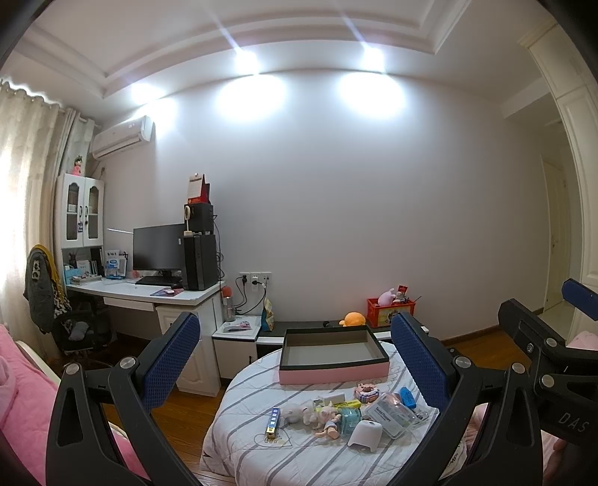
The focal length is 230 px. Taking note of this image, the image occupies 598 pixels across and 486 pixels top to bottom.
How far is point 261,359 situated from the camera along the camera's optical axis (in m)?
0.622

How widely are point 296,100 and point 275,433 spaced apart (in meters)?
2.050

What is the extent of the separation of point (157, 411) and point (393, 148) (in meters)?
2.569

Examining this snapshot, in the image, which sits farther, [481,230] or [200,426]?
[481,230]

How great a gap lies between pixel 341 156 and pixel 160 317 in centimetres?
169.4

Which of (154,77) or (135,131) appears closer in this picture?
(154,77)

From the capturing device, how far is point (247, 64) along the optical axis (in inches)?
59.03

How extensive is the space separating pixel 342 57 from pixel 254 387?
222.0 cm

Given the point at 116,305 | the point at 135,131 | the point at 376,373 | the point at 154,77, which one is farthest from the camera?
the point at 135,131

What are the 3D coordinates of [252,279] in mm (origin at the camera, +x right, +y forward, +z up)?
(-308, 1696, -249)

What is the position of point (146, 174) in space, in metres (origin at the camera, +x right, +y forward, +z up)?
(-1.358, 1.743, 0.667)

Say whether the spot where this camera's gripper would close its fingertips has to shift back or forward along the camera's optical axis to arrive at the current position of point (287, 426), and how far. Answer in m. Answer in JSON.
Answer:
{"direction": "forward", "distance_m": 0.212}

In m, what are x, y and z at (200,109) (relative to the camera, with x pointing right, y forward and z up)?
(-0.836, 1.693, 1.234)

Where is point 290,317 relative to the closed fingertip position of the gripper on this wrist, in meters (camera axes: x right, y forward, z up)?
(-0.020, 1.580, -0.515)

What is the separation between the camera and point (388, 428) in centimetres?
27.8

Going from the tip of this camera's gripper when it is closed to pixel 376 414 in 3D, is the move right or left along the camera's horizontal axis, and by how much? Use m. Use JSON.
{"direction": "right", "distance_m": 0.147}

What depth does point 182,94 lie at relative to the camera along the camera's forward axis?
1701 mm

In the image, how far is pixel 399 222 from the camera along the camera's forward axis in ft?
5.405

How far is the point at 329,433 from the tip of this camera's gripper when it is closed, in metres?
0.340

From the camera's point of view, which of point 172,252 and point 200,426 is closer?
point 200,426

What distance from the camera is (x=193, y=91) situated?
169.3 cm

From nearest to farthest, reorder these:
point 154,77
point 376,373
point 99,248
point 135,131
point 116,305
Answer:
point 376,373 → point 116,305 → point 154,77 → point 135,131 → point 99,248

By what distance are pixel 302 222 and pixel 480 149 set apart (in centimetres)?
195.0

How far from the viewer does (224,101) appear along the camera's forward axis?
1.679 m

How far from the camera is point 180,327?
9.1cm

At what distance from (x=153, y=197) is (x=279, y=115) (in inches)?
50.77

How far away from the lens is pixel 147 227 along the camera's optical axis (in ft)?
5.204
